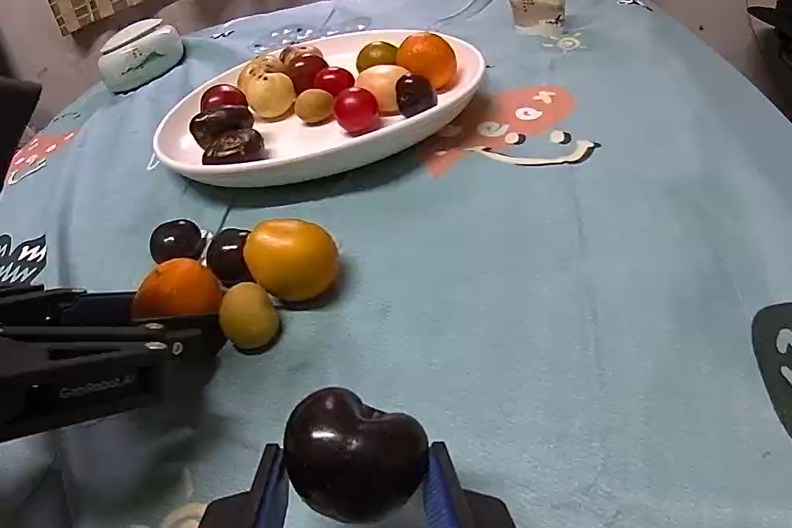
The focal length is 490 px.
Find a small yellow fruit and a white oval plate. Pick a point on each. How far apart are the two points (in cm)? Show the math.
Small yellow fruit: at (248, 315), depth ~ 20.1 cm
White oval plate: at (336, 152), depth ~ 24.8 cm
Offset in the image plane ~ 9.6 cm
Depth offset = 24.8 - 20.1 = 4.7 cm
Distance = sqrt(offset in the image plane**2 + depth offset**2) = sqrt(9.6**2 + 4.7**2) = 10.7 cm
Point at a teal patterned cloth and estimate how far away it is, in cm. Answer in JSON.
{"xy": [560, 319], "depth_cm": 18.1}
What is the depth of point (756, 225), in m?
0.182
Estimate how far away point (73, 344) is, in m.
0.131
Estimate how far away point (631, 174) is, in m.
0.229
